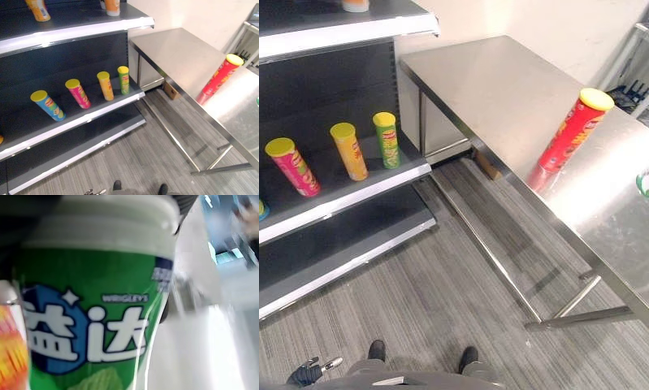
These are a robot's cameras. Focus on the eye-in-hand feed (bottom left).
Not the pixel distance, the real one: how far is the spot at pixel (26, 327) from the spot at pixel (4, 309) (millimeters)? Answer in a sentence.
The actual distance between the spot at pixel (26, 327) and the spot at pixel (4, 309) is close to 149 mm.

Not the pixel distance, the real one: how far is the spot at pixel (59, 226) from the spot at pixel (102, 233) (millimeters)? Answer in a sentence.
The actual distance between the spot at pixel (59, 226) and the spot at pixel (102, 233) is close to 12 mm.

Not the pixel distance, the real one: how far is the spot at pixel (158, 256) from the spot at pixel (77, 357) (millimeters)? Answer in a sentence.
The actual distance between the spot at pixel (158, 256) and the spot at pixel (77, 357) is close to 41 mm.

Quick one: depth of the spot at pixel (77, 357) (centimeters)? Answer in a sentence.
Seen from the camera, the spot at pixel (77, 357) lies at a depth of 5.9 cm.

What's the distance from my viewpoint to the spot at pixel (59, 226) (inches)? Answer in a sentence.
The camera sees the spot at pixel (59, 226) at a depth of 2.2 in.

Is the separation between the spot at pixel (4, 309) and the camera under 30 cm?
yes

